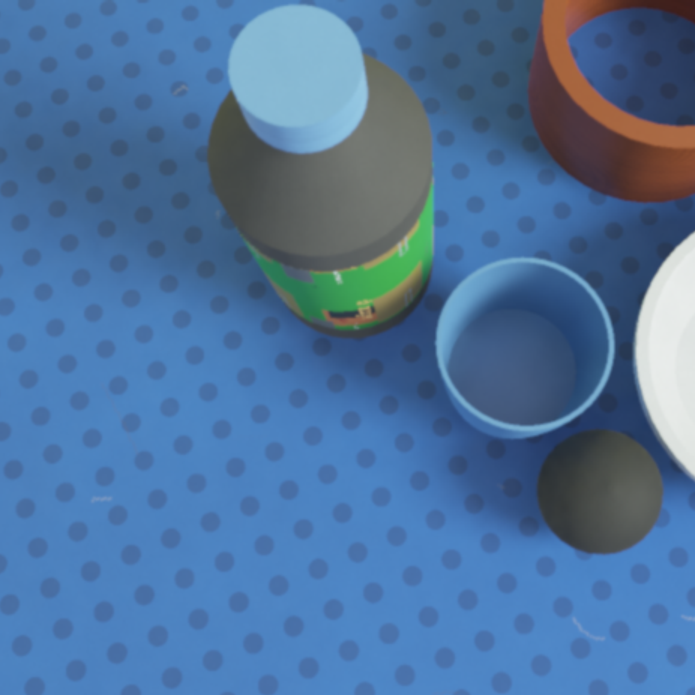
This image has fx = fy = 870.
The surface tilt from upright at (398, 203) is 32 deg.
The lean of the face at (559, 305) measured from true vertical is 4 deg.
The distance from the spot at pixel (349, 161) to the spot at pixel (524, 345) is 127 millimeters.
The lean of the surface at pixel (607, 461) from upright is 66 deg.
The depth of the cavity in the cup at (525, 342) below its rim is 46 millimeters.
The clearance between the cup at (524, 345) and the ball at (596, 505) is 5 millimeters.
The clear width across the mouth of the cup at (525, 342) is 53 millimeters.
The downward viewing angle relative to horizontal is 76 deg.
